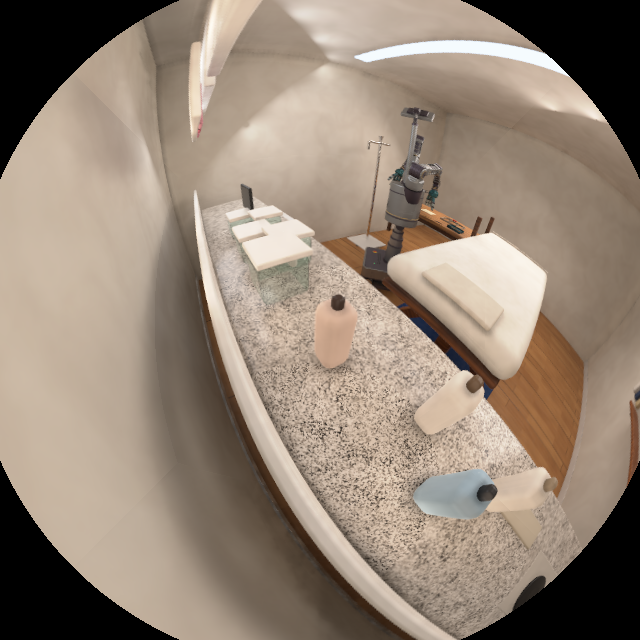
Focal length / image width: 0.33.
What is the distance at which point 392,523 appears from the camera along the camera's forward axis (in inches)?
12.33

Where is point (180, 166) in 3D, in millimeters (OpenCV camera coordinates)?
(-1423, -1566, 1405)

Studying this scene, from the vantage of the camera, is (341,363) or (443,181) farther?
(443,181)

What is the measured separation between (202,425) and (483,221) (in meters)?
4.749

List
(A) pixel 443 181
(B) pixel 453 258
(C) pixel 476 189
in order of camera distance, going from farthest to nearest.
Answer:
(A) pixel 443 181
(C) pixel 476 189
(B) pixel 453 258

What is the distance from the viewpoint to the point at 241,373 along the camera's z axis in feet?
1.112

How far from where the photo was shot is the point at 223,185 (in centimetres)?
182.3

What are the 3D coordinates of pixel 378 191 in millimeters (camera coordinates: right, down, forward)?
(963, -2115, 2931)

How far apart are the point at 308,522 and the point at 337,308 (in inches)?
16.10

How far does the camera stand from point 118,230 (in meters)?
0.429

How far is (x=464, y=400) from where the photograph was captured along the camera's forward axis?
328 millimetres

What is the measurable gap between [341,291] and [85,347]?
854mm

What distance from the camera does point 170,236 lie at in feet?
4.310

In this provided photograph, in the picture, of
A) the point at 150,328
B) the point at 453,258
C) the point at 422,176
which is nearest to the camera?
the point at 150,328

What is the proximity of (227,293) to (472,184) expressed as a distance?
446.2 centimetres

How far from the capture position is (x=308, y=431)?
1.603ft

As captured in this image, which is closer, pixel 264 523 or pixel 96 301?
pixel 96 301

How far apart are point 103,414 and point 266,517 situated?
0.917m

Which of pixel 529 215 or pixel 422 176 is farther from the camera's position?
pixel 529 215

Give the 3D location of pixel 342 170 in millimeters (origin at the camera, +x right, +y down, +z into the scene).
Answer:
(311, -2069, 2397)

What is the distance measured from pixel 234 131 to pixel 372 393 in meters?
2.561

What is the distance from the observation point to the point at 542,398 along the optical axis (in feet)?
4.259

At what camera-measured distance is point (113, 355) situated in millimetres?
307
